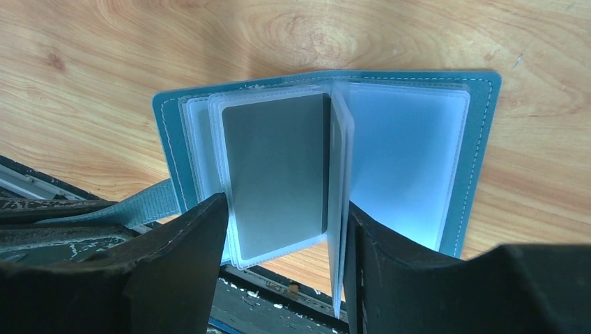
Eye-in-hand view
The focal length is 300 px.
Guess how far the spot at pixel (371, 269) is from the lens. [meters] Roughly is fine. roughly 0.08 m
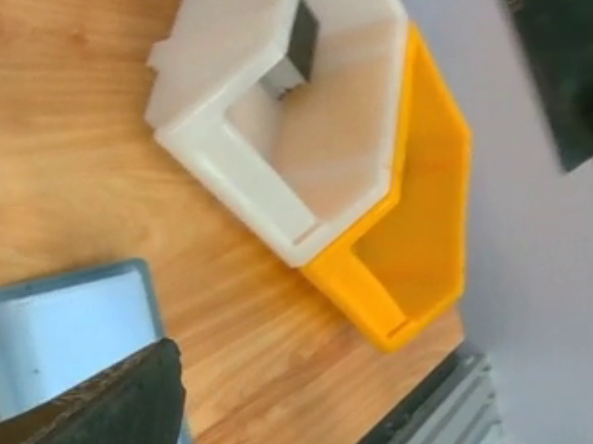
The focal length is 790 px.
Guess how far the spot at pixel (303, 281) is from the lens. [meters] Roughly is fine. roughly 0.50 m
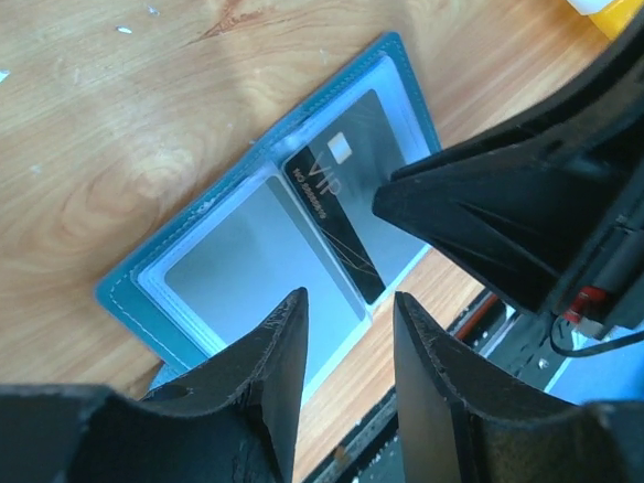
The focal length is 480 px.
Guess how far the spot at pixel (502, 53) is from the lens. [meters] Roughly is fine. roughly 0.26 m
